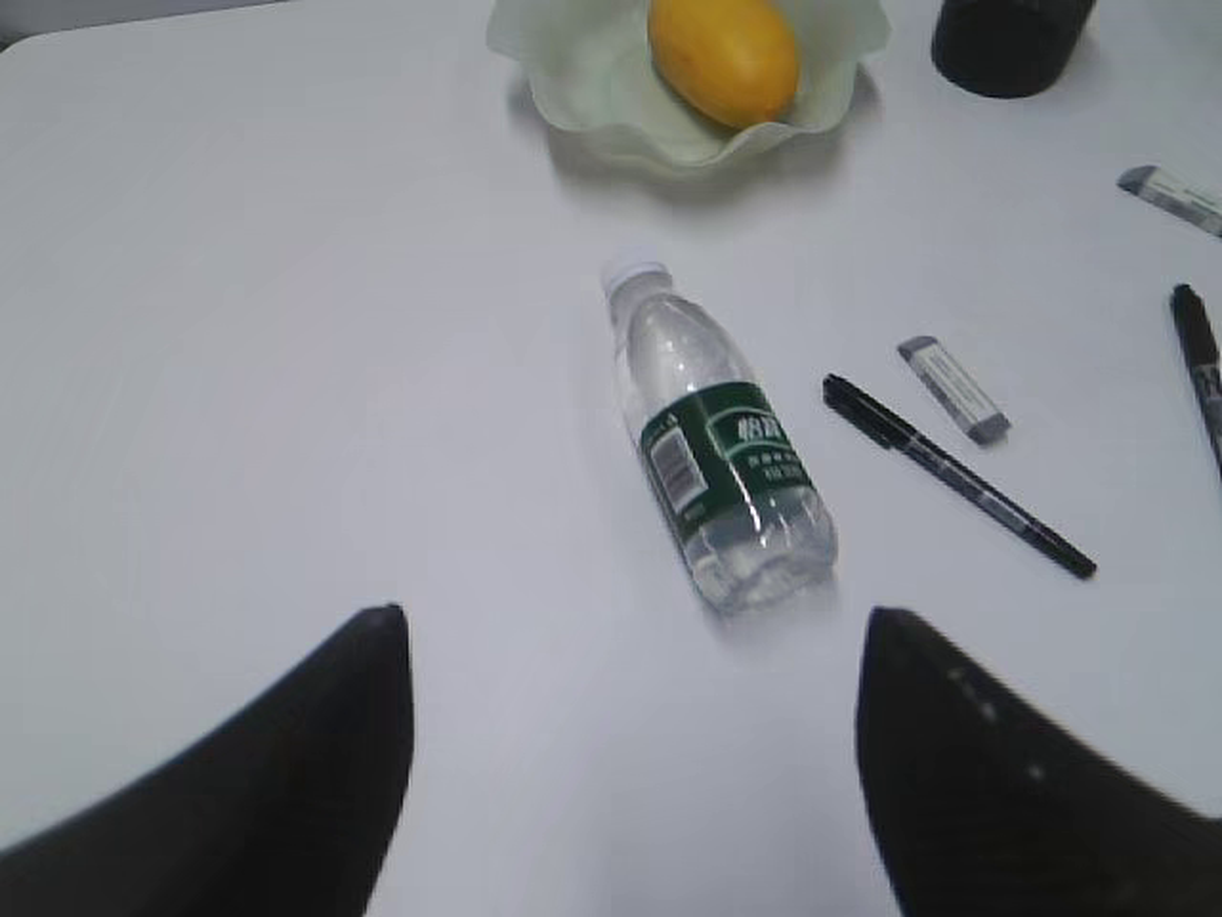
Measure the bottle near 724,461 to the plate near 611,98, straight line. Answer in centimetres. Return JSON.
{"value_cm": 27.7}
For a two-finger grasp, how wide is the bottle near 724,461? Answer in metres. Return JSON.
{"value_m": 0.056}
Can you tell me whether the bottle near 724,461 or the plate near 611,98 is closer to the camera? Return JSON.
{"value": "bottle"}
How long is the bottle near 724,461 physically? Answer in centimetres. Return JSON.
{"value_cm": 16.1}
